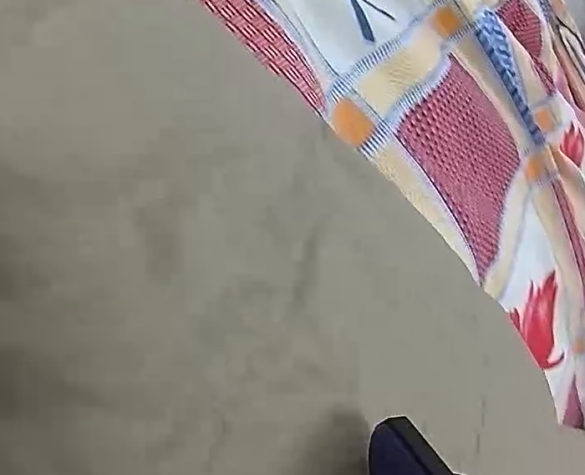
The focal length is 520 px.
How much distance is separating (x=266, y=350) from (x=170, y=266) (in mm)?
30

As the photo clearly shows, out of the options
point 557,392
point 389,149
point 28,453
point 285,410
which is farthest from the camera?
point 557,392

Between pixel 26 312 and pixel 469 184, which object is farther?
pixel 469 184

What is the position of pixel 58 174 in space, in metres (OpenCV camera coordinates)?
(-0.041, -0.012, 0.085)

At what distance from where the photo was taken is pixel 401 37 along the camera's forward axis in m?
0.240

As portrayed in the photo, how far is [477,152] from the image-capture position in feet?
0.909

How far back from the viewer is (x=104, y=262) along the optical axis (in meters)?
0.089

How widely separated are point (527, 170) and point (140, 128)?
0.992 feet

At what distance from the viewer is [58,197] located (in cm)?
8.4

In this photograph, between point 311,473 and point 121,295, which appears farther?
point 311,473

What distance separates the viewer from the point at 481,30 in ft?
1.069

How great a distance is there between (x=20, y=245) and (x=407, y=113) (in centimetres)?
18.0

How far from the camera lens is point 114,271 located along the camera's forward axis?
0.296 ft

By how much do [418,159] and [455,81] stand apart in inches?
3.63

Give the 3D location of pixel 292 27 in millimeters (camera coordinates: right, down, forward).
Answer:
(3, -77, 181)

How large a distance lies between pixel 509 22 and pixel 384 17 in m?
0.257

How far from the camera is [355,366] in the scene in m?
0.132

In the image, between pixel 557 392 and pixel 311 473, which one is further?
pixel 557 392

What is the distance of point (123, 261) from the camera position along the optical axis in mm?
92

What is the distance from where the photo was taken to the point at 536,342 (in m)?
0.325

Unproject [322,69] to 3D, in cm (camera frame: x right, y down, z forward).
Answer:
(1.3, -6.2, 18.7)

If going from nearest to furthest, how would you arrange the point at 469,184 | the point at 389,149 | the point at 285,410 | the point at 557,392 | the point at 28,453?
the point at 28,453 → the point at 285,410 → the point at 389,149 → the point at 469,184 → the point at 557,392

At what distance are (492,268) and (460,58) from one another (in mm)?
131
